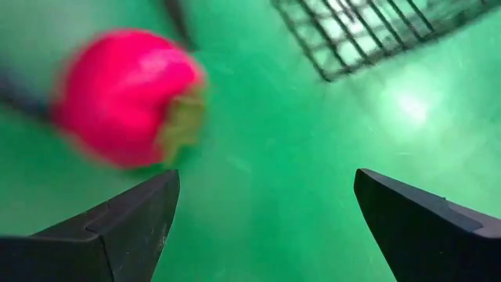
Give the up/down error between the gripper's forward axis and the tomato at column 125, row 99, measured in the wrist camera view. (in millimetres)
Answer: Up 33 mm.
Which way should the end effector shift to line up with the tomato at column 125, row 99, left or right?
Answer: Left.
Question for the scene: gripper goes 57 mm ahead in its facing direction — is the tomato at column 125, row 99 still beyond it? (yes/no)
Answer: No.
